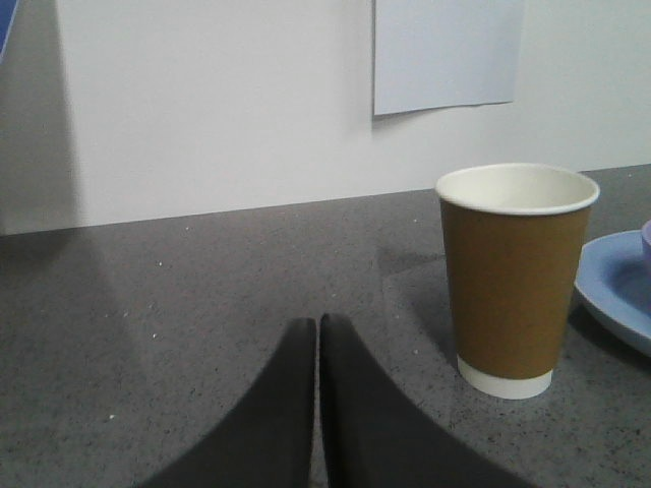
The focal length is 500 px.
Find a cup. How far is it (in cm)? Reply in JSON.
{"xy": [514, 218], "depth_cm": 25.9}
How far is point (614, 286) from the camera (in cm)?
40.7
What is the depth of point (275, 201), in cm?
69.7
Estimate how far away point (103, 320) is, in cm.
44.2
